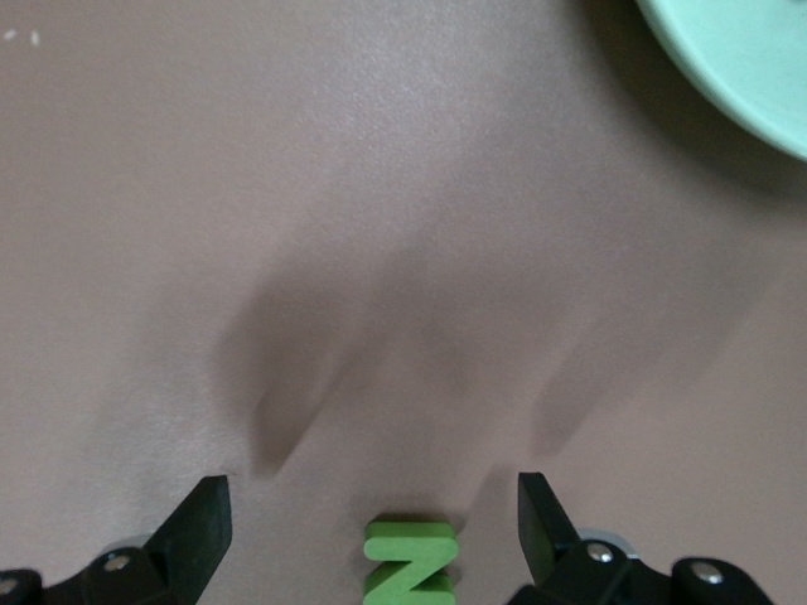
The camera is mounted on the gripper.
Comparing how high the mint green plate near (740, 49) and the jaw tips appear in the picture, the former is higher.
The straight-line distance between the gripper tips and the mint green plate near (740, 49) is 17.5cm.
